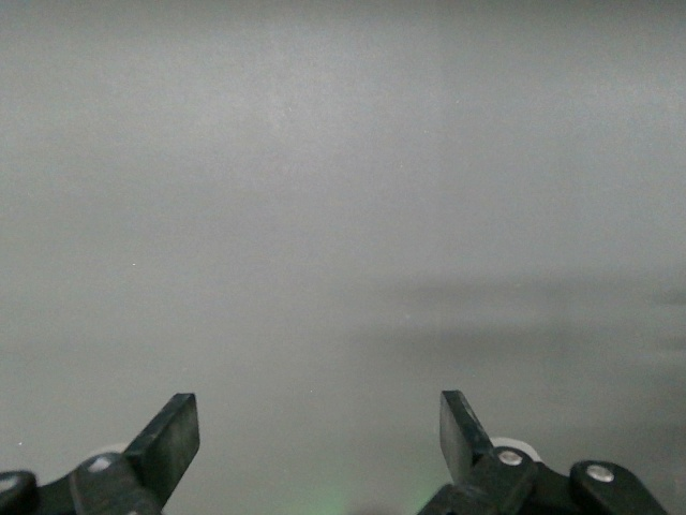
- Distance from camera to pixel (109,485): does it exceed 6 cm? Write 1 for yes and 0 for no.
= 1
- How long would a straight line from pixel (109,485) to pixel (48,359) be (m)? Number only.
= 0.675
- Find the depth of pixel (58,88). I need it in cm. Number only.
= 54.8
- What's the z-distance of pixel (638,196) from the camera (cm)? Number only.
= 53.2
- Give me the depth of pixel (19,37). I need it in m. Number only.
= 0.537
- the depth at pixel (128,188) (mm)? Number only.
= 570
